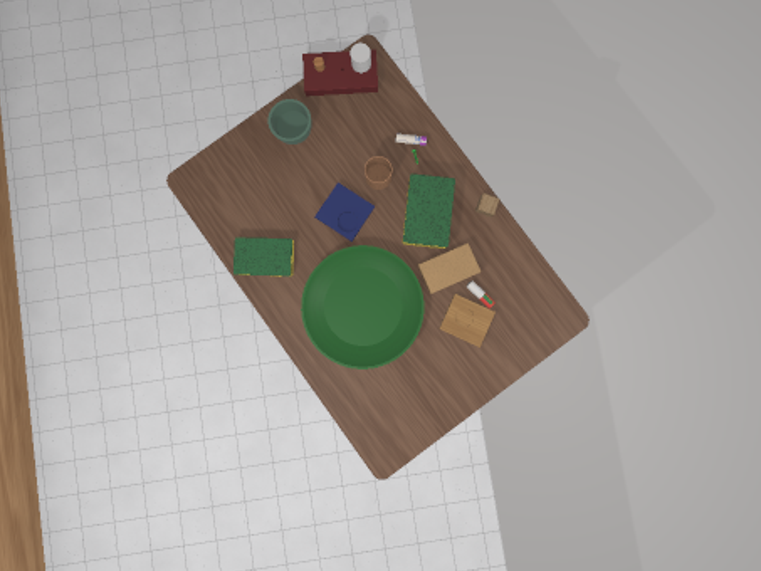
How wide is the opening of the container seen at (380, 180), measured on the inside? 4.0 cm
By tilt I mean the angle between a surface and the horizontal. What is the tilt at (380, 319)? 0°
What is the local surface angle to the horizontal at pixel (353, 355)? 34°
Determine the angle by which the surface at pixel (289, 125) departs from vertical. 89°
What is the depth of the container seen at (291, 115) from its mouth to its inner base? 3.3 cm
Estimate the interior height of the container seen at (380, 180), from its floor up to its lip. 4.7 cm
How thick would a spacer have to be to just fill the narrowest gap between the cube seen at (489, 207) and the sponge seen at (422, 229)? 4.1 cm
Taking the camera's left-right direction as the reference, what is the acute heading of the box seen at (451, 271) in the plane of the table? 24°
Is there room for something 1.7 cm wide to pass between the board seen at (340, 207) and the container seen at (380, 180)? yes
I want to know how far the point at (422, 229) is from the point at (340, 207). 13.9 cm
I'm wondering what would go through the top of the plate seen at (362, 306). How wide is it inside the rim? 18.5 cm
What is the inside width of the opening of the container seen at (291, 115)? 6.0 cm
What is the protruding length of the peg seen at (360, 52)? 3.9 cm
